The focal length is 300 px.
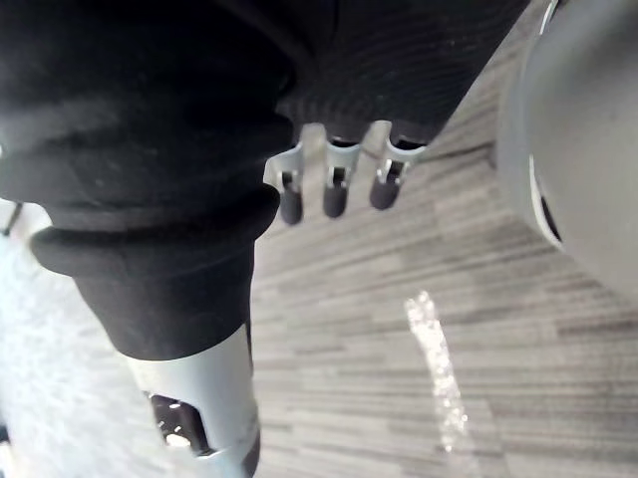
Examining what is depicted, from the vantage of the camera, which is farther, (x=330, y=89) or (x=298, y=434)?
(x=298, y=434)

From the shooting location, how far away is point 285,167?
140 mm

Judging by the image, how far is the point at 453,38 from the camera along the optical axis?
71mm

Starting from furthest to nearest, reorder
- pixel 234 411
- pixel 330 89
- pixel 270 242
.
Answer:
1. pixel 270 242
2. pixel 330 89
3. pixel 234 411

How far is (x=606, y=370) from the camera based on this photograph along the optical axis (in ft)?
1.483

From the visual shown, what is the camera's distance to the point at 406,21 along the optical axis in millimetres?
65

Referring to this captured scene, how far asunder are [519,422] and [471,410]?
0.259ft

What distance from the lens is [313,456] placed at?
2.746 feet

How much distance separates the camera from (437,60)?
0.077 metres

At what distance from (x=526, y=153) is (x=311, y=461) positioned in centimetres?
93.9

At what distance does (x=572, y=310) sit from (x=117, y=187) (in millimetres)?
618

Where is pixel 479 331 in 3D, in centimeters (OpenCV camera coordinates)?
(30.9, 14.8, 55.3)

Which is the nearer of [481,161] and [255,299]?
[481,161]

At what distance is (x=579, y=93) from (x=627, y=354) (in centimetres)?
51.2

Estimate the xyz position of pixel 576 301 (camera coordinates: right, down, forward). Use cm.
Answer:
(41.1, 7.8, 46.5)

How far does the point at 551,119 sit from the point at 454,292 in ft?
1.552

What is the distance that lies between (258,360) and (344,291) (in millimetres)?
397

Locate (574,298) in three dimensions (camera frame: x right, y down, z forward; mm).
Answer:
(409, 74, 466)

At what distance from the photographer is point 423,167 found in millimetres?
575

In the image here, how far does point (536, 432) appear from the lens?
518mm

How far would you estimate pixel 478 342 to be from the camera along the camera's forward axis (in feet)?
1.826

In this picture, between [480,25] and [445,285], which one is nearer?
[480,25]

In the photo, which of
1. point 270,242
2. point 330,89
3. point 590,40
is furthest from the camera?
point 270,242
